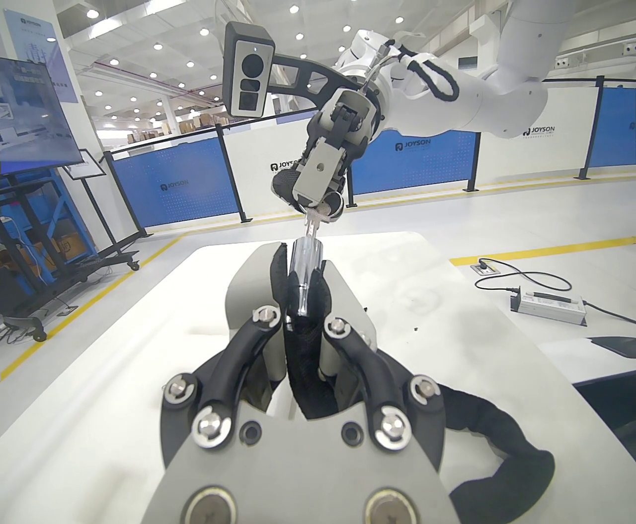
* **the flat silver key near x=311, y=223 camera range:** 0.5 feet
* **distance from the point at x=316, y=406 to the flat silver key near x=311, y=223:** 0.3 feet
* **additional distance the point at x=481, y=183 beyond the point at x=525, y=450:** 9.2 feet
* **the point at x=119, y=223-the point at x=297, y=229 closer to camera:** the point at x=297, y=229
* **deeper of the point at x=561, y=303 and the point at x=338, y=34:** the point at x=338, y=34
